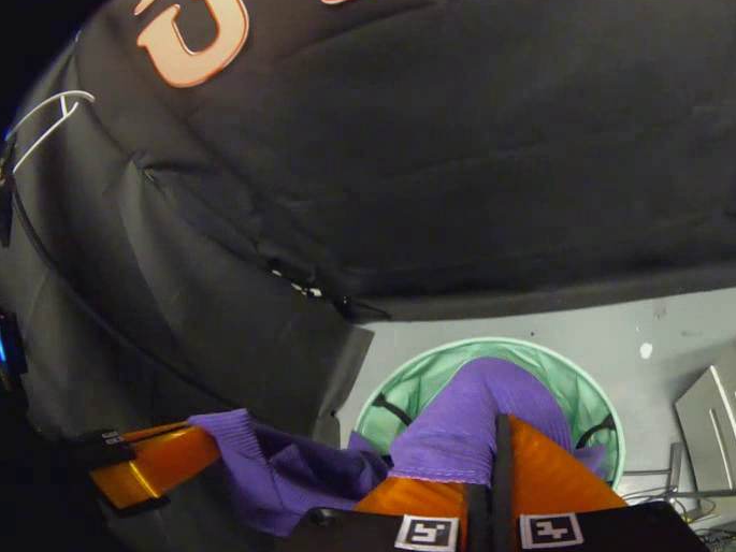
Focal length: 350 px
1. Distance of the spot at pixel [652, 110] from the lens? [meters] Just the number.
0.390
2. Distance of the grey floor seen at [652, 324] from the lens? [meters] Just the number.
0.661
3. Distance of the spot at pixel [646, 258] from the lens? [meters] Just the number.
0.694
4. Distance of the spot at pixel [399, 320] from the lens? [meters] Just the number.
1.134
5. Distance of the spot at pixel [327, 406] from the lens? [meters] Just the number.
1.126
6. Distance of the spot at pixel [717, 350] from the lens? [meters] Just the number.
0.497
